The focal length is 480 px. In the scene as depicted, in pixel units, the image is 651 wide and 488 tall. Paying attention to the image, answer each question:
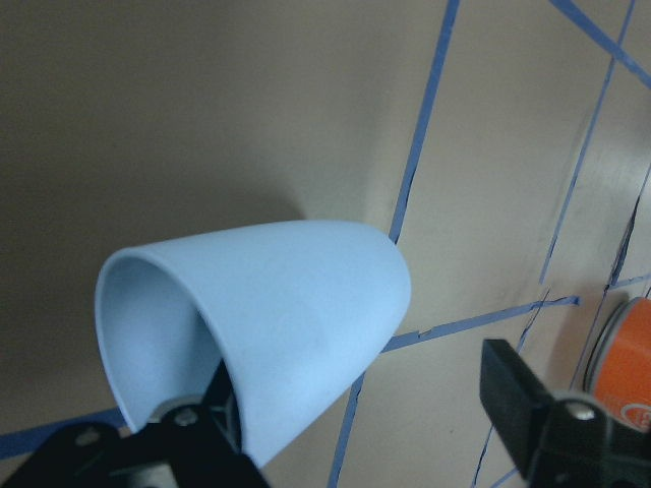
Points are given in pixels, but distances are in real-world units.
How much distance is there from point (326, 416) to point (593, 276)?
16.84 inches

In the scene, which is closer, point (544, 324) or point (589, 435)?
point (589, 435)

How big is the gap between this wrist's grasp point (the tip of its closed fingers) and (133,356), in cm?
8.1

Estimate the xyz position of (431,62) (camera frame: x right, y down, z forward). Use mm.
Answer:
(51, -94, 250)

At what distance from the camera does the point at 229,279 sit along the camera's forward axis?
132 millimetres

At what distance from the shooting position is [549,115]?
359 mm

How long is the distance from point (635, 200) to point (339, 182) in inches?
20.35

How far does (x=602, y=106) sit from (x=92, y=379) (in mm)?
446

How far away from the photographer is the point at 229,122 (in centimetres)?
18.1

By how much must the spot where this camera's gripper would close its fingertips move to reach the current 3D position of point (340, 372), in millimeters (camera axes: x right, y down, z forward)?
(-9, 5, -1)

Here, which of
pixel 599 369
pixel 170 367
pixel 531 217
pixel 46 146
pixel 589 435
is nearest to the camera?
pixel 589 435

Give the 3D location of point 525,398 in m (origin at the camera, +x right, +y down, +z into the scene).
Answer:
(0.045, 0.036, 0.111)

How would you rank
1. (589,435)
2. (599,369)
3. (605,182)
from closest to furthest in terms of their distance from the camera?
(589,435), (605,182), (599,369)

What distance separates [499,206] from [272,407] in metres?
0.287

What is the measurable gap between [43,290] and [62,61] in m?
0.072

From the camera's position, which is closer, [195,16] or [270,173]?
[195,16]

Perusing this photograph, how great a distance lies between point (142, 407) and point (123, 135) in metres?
0.092

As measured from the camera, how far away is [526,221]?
0.391m

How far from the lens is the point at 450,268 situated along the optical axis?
0.330 metres

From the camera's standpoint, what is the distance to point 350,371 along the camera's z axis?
0.165 meters

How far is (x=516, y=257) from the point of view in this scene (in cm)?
39.9

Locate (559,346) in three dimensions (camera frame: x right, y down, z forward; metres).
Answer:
(0.269, 0.124, 0.565)

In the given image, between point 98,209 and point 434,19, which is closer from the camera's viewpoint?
point 98,209

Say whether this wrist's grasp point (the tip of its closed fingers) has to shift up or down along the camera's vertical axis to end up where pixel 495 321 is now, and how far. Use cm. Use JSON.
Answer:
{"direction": "down", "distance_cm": 3.0}

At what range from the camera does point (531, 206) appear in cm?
38.8

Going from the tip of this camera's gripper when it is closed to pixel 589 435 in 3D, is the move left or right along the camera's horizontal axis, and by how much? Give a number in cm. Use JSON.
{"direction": "right", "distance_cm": 4.1}

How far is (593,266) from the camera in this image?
555 millimetres
